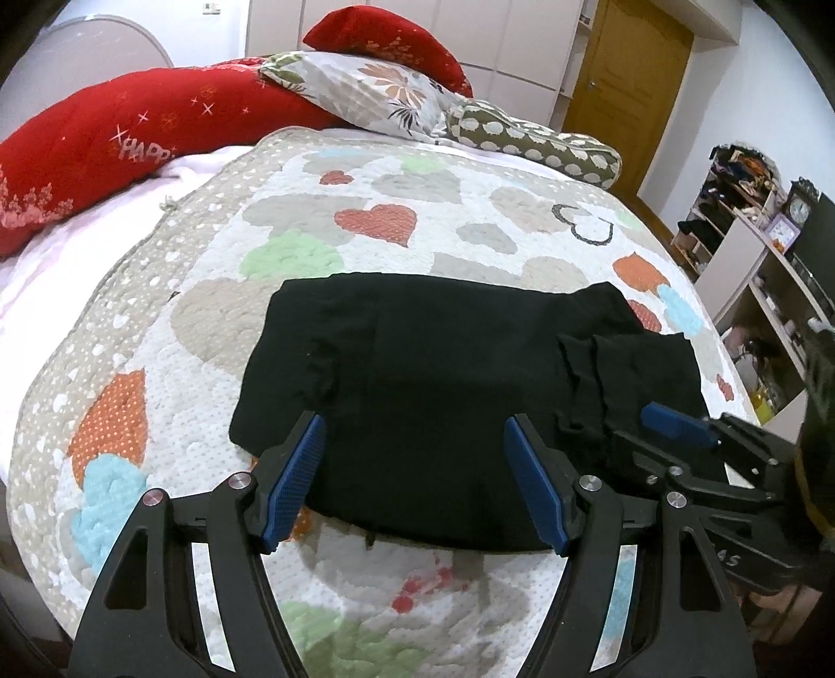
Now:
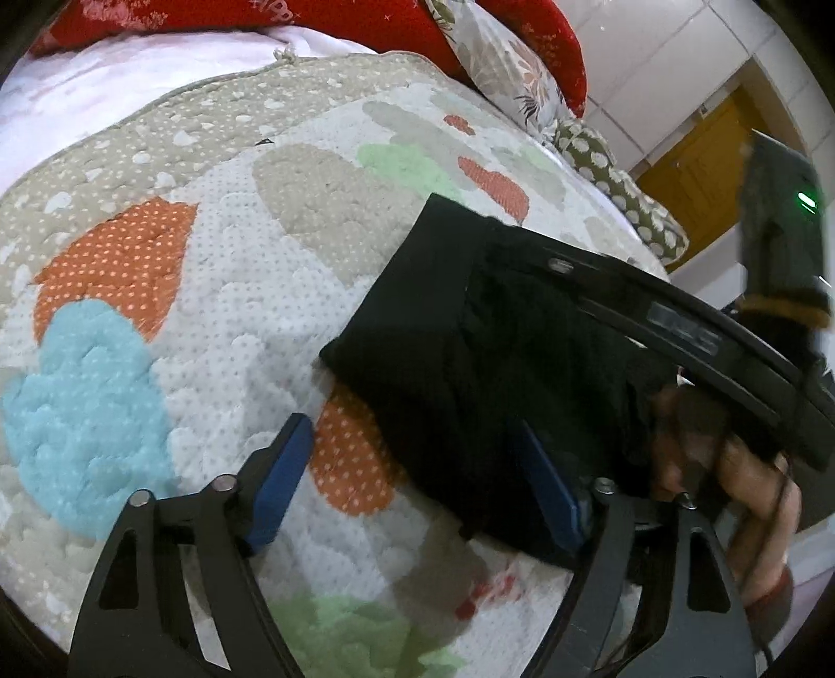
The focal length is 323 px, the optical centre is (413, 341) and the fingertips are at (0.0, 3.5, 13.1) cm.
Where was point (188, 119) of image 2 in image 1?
[118, 302]
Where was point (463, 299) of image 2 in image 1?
[307, 363]
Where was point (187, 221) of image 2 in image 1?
[141, 383]
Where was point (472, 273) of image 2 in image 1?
[307, 340]
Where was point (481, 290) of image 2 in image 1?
[316, 351]
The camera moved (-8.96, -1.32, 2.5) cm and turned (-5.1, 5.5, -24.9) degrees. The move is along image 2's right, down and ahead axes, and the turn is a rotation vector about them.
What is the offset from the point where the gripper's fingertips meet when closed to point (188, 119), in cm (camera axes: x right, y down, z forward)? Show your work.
In image 1: (118, 302)
Lens distortion: too large to triangulate
Depth ≈ 14.1 cm
Right of the camera ≈ -15.6 cm
Down from the camera ≈ -15.4 cm
Offset = (right, down, depth) - fingertips = (-15.6, -15.4, 14.1) - (0.0, 3.5, 13.1) = (-15.6, -18.9, 1.0) cm
Between the fingers? no
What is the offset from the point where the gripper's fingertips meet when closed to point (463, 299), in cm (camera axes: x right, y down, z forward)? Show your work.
In image 1: (307, 363)
Lens distortion: small
With the camera's turn undone = (307, 363) rotated by (5.1, -5.5, 24.9) degrees = (279, 280)
Disparity in x = 279 - 463 = -184 px
Pixels from centre = 279 - 413 = -134 px
Depth = (focal length × move right - pixels from centre × move ahead) / disparity = (323 × (-8.96) - (-134) × 2.5) / (-184) = (-2894.08 - (-335)) / (-184) = -2559.08 / (-184) = 13.9 cm
Right of the camera = (x - centre x) × depth / focal length = (463 - 413) × 13.9 / 323 = 2.2 cm
Down from the camera = (y - centre y) × depth / focal length = (299 - 341) × 13.9 / 323 = -1.8 cm
Offset = (right, down, depth) - fingertips = (2.2, -1.8, 13.9) - (0.0, 3.5, 13.1) = (2.2, -5.3, 0.8) cm
Between the fingers? no
